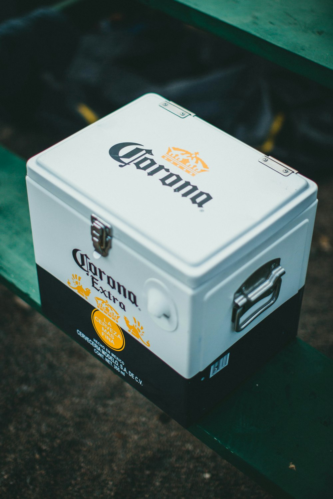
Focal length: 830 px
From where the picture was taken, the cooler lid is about 42.7 in away.
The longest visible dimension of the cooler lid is 13.8 in.
